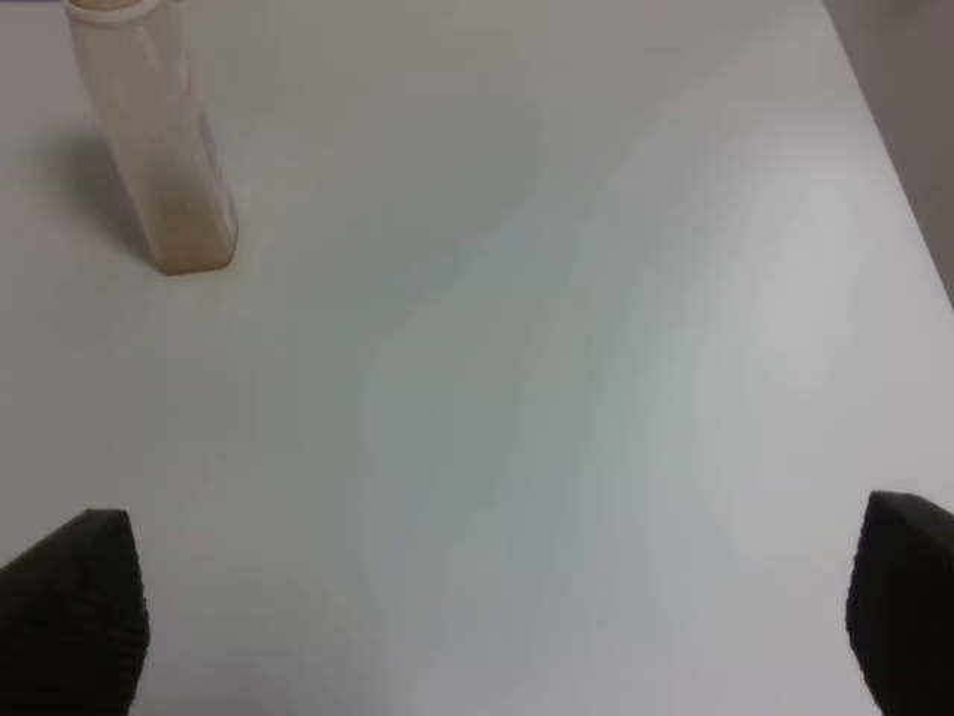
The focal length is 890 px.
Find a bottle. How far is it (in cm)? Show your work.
Location: (127, 41)
Edge pixels: (109, 143), (205, 117)
Apparent size = √((205 − 109)² + (143 − 117)²) = 99 px
Physical size ≈ 4.3 cm
Distance = focal length × physical size / apparent size = 890 × 4.3 / 99 = 38.7 cm
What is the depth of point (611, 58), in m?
0.581
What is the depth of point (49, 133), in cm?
52.5
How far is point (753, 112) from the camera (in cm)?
54.8
